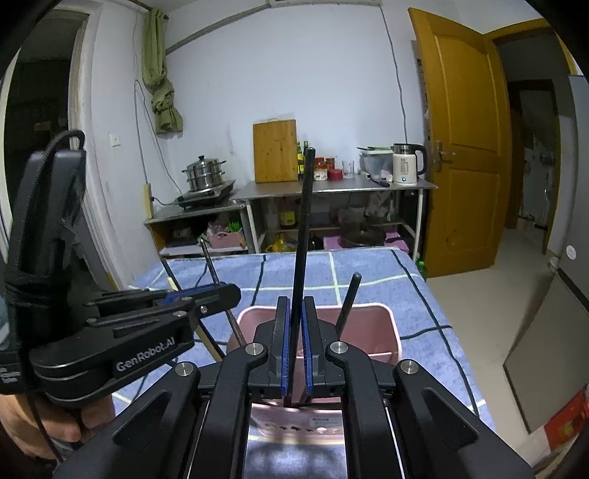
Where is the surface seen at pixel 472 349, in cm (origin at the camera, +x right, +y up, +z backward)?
(99.0, -55.5, -85.2)

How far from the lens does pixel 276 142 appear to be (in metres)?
1.44

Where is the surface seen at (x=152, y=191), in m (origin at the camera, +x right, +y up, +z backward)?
(-0.980, 0.394, -1.333)

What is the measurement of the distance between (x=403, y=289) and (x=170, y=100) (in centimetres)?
186.8

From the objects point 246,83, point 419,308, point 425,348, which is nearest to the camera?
point 425,348

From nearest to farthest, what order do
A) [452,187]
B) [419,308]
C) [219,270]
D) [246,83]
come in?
[419,308]
[219,270]
[452,187]
[246,83]

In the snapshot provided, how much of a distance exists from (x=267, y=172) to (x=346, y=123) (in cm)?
67.0

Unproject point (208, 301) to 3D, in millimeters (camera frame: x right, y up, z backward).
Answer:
(-55, -35, -138)

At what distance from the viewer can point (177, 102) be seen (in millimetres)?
1340

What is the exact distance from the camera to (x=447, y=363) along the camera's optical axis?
0.788 feet

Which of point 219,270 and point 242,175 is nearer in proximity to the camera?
point 219,270

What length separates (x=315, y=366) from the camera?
72 mm

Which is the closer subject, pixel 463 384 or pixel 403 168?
pixel 463 384

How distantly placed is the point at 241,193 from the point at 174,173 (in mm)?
756

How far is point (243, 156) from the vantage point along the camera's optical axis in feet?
5.07

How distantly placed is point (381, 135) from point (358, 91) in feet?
1.19

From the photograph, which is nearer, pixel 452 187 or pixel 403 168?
pixel 403 168

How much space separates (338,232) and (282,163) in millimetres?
613

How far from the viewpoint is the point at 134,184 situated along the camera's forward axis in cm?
115.9

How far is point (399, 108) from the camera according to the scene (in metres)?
1.28

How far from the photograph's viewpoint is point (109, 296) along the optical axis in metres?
0.12

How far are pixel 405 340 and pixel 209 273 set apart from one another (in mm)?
477

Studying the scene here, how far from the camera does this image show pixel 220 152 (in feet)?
5.05
